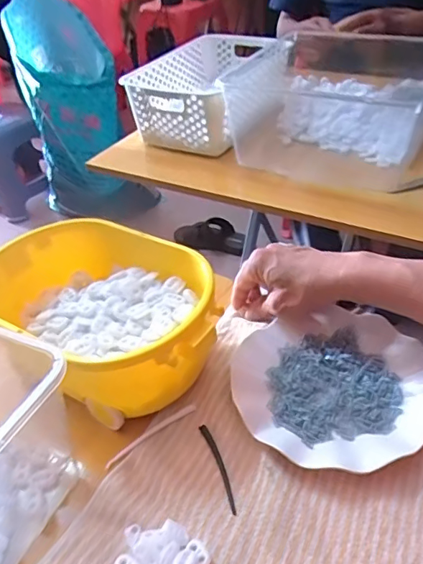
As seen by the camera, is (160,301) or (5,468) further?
(160,301)

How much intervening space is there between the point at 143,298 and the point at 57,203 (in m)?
1.335

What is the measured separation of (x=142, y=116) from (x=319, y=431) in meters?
0.676

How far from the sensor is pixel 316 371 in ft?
1.505

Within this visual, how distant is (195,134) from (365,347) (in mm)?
520

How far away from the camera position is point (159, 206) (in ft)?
5.102

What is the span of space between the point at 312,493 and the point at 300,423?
0.061 meters

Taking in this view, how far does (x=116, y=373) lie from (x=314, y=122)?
65.7cm

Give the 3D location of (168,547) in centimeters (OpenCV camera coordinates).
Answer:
(-3.1, 19.3, 34.2)

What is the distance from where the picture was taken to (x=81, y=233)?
535 millimetres

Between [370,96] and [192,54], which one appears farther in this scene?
[192,54]

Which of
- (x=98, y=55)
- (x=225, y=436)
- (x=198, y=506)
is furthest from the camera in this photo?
(x=98, y=55)

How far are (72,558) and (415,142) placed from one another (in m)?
0.857

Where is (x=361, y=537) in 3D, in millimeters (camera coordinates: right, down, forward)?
(112, 191, 347)

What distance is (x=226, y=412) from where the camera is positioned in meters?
0.435

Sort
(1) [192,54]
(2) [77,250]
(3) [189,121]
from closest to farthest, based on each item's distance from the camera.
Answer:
(2) [77,250], (3) [189,121], (1) [192,54]

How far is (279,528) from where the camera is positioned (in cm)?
35.6

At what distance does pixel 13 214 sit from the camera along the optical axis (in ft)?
5.897

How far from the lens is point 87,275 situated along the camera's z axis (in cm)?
56.1

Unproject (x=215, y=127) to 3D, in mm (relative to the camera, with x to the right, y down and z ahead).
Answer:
(8, -249, 821)

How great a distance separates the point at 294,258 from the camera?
1.550 feet

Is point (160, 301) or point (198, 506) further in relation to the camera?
point (160, 301)

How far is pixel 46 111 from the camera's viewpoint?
1350 millimetres
